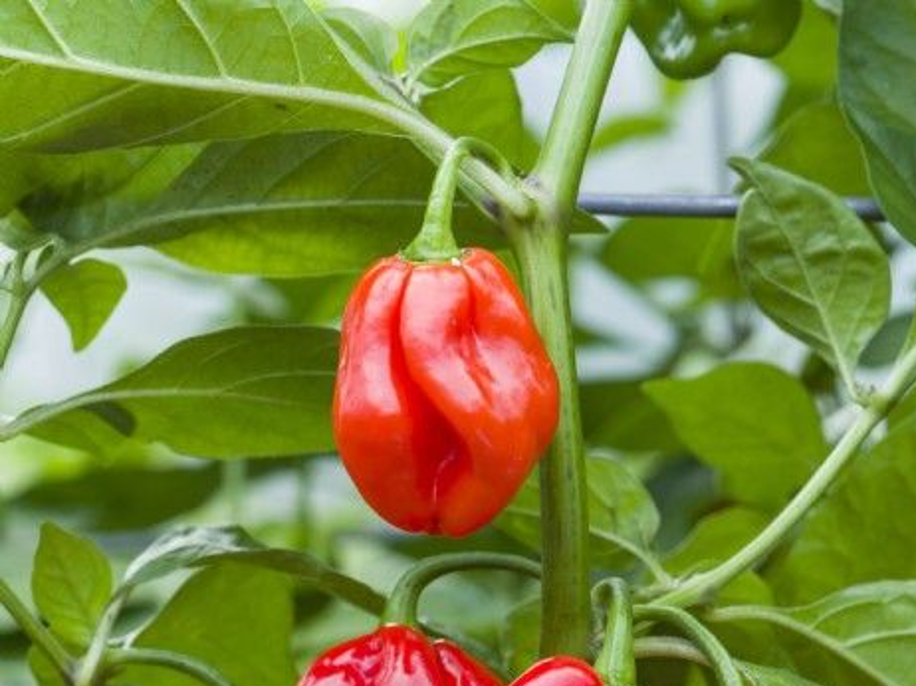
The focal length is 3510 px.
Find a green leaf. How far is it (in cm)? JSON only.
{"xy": [811, 264], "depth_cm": 50.5}
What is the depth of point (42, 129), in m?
0.454
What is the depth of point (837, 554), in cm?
53.5
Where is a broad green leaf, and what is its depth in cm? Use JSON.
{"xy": [262, 205], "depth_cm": 49.1}
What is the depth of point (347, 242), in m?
0.496
